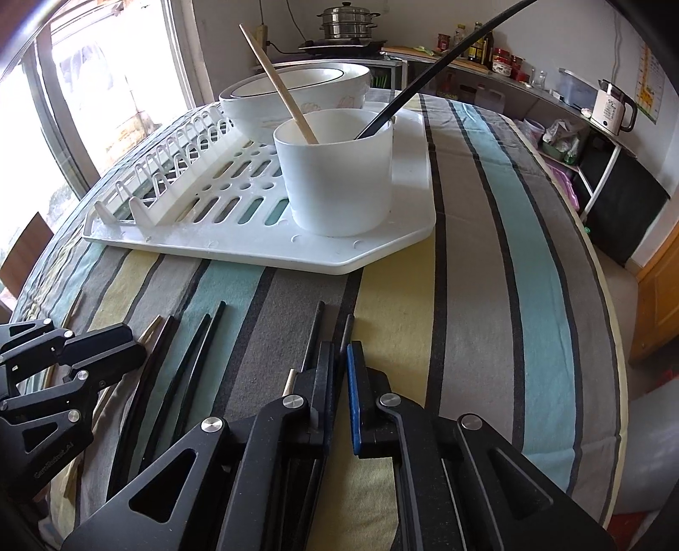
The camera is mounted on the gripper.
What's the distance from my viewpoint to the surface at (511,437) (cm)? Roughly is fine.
About 9 centimeters.

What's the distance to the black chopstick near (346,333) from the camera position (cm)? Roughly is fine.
Its depth is about 13 centimeters.

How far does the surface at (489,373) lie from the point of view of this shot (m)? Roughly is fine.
Somewhere near 0.12 meters.

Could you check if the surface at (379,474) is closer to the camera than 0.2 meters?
yes

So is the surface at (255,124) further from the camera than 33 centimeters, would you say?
no

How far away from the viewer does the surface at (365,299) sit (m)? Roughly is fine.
About 0.14 meters from the camera.

